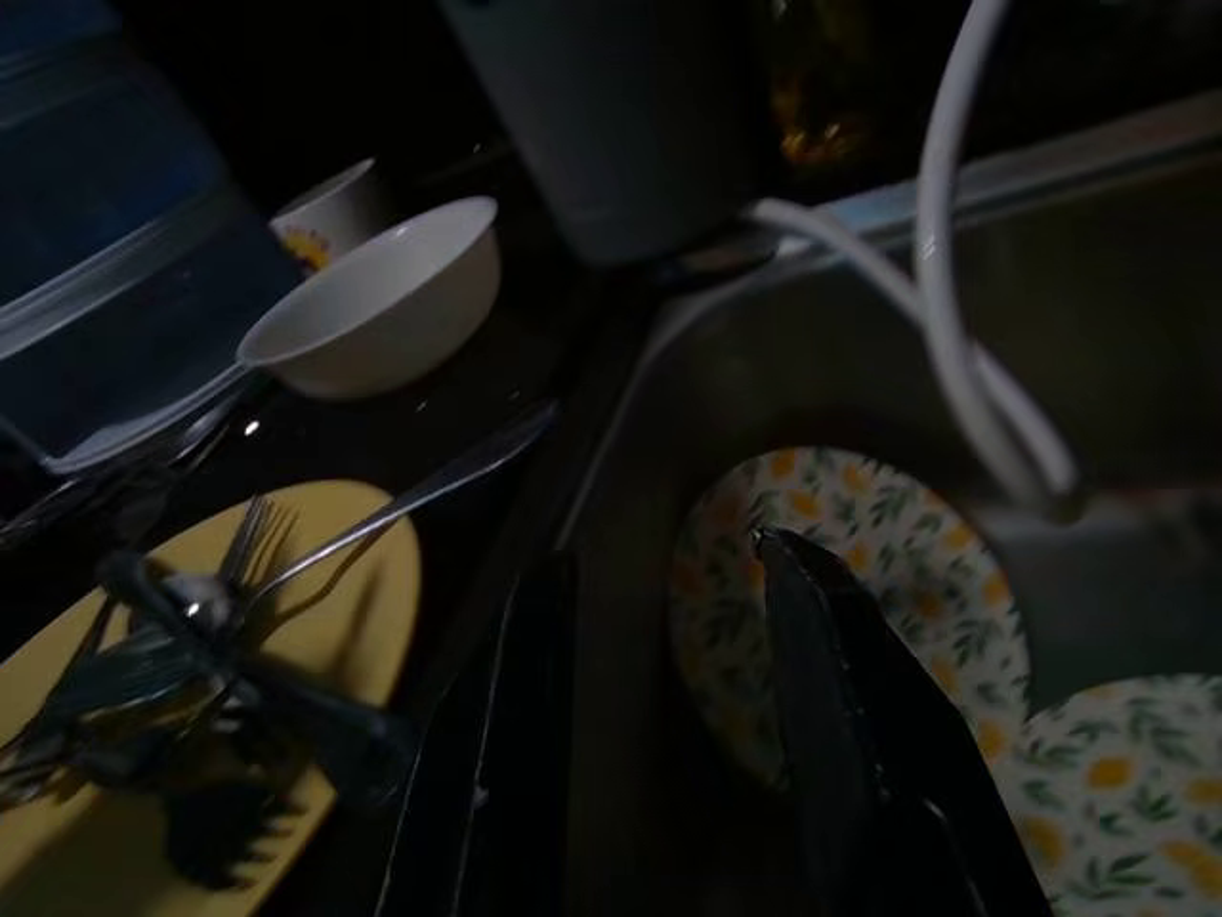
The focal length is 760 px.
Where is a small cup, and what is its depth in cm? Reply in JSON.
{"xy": [340, 211], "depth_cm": 49.6}
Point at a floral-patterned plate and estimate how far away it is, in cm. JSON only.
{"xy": [940, 587], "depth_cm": 38.3}
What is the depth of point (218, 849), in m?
0.181
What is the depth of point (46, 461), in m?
0.513
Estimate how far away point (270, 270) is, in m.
0.551
